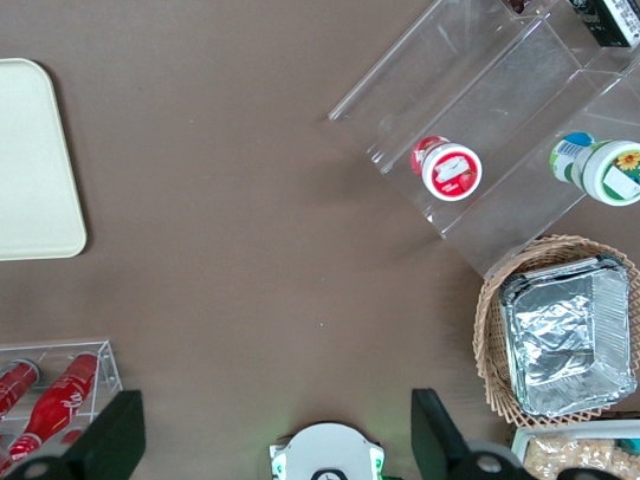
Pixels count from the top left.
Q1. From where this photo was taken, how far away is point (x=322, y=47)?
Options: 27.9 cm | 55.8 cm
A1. 55.8 cm

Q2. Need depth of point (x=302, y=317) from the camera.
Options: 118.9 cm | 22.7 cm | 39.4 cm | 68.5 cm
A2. 68.5 cm

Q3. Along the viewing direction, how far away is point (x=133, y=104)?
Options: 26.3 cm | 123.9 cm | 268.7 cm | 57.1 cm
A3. 57.1 cm

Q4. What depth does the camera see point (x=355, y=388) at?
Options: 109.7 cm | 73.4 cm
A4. 73.4 cm

